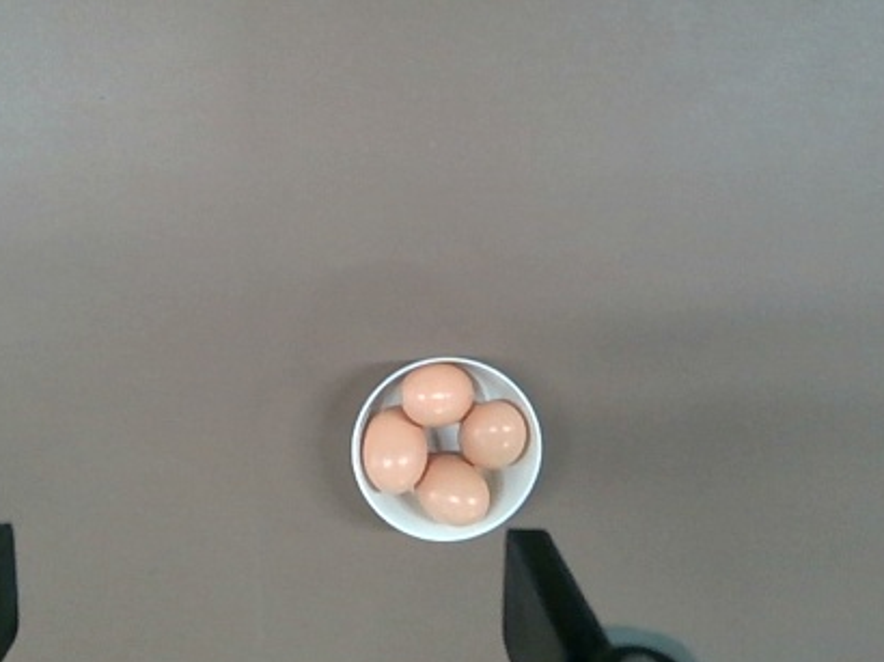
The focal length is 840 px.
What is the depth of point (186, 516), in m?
0.577
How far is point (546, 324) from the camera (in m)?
0.563
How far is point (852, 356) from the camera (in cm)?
56.5
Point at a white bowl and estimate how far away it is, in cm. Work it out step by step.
Position in the image: (512, 486)
Opposite edges: (352, 449), (542, 449)
Span in pixels = 542 - 352 = 190 px
Real span ≈ 12.2 cm
Distance = focal length × real span / span in pixels = 840 × 12.2 / 190 = 53.9 cm
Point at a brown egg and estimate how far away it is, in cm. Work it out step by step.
Position in the image: (453, 492)
Opposite edges: (424, 478), (489, 507)
Span in pixels = √((489 - 424)² + (507 - 478)²) = 71 px
Real span ≈ 4.4 cm
Distance = focal length × real span / span in pixels = 840 × 4.4 / 71 = 52.1 cm
